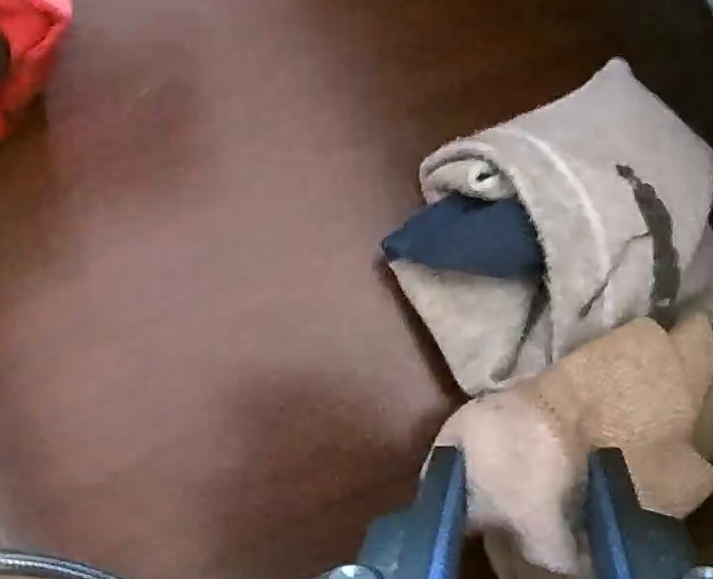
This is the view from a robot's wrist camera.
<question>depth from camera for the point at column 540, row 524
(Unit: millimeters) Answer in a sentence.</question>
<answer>Along the camera's viewing axis, the point at column 540, row 524 is 101 mm out.</answer>
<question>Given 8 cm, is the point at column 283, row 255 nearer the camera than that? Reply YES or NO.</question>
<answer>NO</answer>
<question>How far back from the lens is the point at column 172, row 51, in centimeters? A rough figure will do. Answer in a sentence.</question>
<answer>From where the picture was taken, the point at column 172, row 51 is about 15 cm away.</answer>
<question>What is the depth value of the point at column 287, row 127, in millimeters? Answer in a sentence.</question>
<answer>From the viewpoint of this photo, the point at column 287, row 127 is 148 mm away.</answer>
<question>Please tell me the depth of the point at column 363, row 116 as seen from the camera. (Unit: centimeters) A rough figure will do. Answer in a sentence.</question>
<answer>The distance between the lens and the point at column 363, row 116 is 15 cm.</answer>
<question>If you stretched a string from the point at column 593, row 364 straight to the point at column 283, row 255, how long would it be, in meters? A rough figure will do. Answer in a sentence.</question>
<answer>Taking depth into account, the point at column 593, row 364 and the point at column 283, row 255 are 0.07 m apart.</answer>
